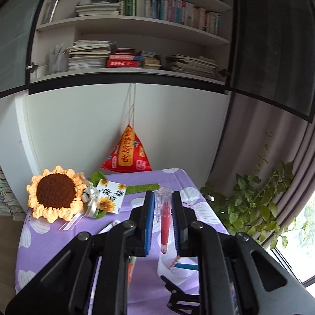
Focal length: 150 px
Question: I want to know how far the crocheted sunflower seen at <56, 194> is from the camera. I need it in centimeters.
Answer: Around 31.9 cm

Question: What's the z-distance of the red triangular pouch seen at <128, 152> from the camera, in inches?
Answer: Around 22.9 in

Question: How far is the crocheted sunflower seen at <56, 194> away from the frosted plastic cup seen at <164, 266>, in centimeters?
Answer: Around 31.4 cm

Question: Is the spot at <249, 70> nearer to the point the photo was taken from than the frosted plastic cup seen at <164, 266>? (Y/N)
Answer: N

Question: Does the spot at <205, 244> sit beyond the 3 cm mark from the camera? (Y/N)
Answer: Y

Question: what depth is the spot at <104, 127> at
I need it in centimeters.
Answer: Around 62.6 cm

